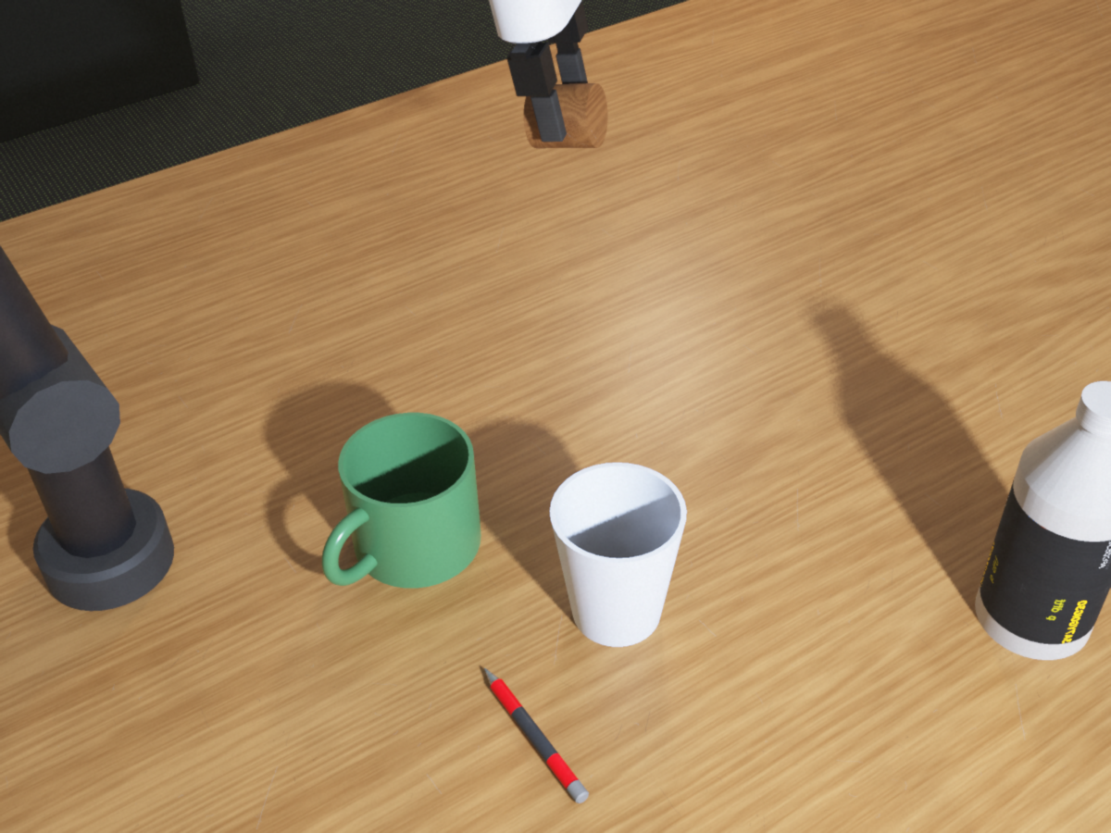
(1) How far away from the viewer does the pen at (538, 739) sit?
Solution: About 27.9 in
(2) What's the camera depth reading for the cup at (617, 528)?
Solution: About 30.6 in
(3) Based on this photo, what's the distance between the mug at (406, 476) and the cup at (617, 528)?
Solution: About 6.2 in
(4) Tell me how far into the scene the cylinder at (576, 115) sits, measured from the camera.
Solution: About 32.6 in
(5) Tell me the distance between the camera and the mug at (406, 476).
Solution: About 33.3 in
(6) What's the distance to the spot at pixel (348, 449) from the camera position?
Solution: About 31.2 in
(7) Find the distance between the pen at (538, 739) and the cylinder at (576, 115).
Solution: About 15.7 in
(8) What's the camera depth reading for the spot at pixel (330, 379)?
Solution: About 37.5 in
